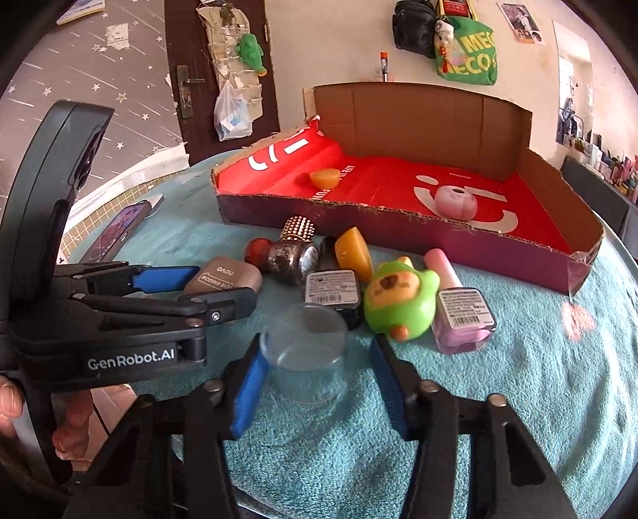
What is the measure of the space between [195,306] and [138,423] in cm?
6.0

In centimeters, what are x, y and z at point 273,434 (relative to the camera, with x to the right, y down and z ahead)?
(-2.2, 7.3, 9.6)

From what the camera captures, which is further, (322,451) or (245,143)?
(245,143)

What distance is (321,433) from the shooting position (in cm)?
9.6

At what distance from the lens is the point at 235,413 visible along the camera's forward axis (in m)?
0.07

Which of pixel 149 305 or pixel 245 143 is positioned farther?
pixel 245 143

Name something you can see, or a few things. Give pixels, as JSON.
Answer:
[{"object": "clear plastic cup", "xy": [307, 347]}]

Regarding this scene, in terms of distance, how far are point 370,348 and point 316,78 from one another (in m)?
1.55

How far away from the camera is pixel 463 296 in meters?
0.12

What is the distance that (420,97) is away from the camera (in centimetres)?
27.5

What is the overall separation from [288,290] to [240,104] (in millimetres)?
1128

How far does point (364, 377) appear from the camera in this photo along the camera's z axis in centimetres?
11.6

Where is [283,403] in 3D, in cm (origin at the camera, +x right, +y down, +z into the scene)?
(-1.8, 6.2, 10.9)

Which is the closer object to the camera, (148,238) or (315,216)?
(315,216)

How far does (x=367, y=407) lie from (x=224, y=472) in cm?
7.7

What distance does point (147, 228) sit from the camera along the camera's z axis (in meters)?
0.28

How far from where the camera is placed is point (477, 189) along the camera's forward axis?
10.84 inches

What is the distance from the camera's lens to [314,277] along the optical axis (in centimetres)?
14.9
